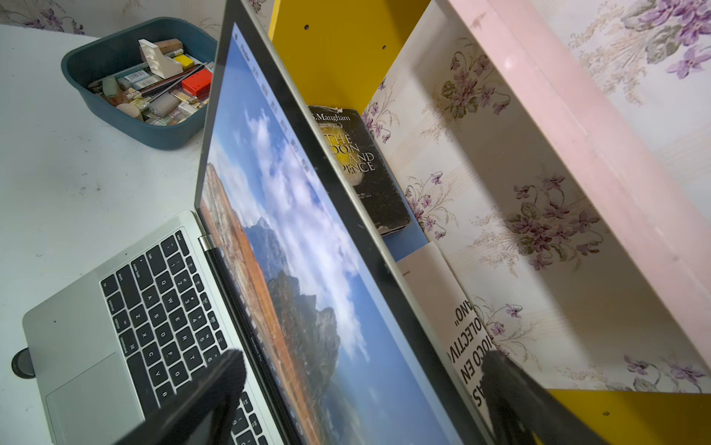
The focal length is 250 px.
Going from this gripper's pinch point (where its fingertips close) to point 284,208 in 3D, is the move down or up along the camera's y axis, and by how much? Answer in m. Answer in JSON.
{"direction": "up", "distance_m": 0.057}

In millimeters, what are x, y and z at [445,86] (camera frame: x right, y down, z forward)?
(141, -203, 403)

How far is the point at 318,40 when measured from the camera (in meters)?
0.309

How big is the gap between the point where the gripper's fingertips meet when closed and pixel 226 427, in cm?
4.7

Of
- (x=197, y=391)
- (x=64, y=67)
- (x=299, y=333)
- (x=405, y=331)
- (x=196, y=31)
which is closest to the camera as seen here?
(x=197, y=391)

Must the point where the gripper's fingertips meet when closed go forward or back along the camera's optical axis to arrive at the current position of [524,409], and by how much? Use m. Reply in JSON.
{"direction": "back", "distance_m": 0.029}

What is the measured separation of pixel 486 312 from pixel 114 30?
2.808ft

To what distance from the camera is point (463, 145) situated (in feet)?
1.311

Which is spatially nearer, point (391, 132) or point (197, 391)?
point (197, 391)

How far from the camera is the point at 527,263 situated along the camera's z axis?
1.190 ft

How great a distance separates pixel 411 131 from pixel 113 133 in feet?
1.601

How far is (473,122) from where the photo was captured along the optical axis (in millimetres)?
382

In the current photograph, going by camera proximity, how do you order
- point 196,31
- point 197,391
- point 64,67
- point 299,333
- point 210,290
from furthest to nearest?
point 196,31
point 64,67
point 210,290
point 299,333
point 197,391

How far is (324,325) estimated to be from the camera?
0.141 meters

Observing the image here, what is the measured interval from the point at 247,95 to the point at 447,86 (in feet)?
1.177

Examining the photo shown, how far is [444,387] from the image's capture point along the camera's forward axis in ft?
0.299

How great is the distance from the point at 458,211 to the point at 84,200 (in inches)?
21.60

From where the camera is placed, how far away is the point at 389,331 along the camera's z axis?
0.105 meters

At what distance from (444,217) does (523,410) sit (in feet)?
1.307

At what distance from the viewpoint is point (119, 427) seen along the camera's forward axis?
0.227 meters

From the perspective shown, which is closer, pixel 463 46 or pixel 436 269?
pixel 436 269

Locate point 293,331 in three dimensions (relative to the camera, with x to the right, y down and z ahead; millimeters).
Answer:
(-44, 71, 172)

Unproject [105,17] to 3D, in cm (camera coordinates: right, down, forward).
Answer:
(-47.7, -35.7, 47.0)

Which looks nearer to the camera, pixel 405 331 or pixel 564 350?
pixel 405 331

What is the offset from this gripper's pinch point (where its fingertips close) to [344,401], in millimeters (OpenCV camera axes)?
(-9, 47, 49)

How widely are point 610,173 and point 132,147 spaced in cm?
55.1

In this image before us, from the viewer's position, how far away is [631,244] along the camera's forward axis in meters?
0.100
